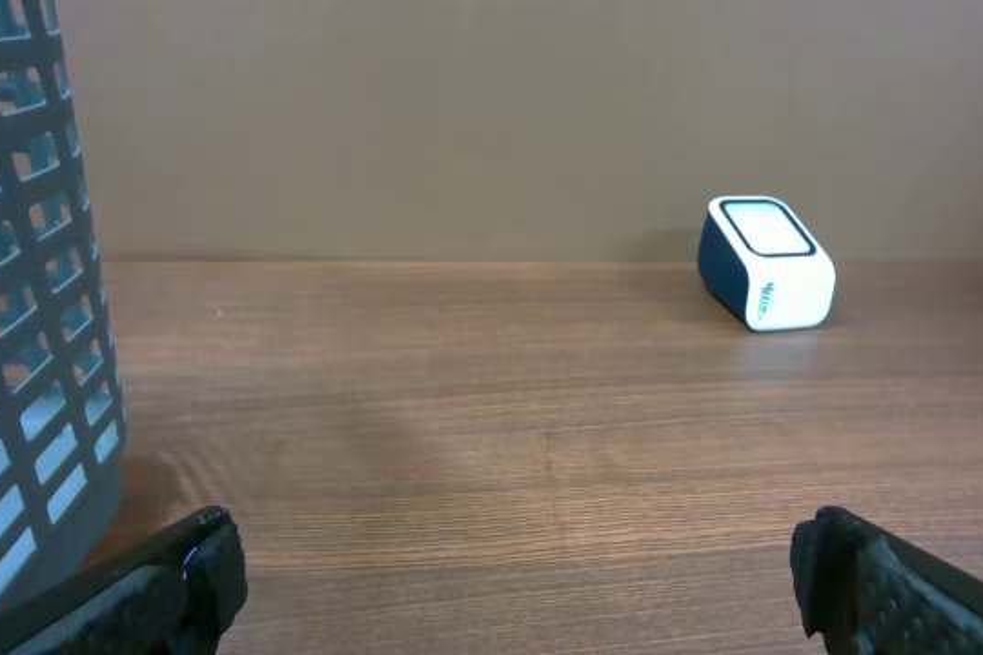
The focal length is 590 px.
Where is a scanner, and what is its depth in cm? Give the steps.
Pixel: (767, 264)
Edges: (698, 264), (832, 264)
Apparent size = 832 − 698 = 134 px
True size ≈ 11.9 cm
Distance = focal length × true size ÷ apparent size = 590 × 11.9 ÷ 134 = 52.4 cm
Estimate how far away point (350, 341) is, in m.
0.475
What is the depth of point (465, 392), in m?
0.425
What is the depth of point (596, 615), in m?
0.276
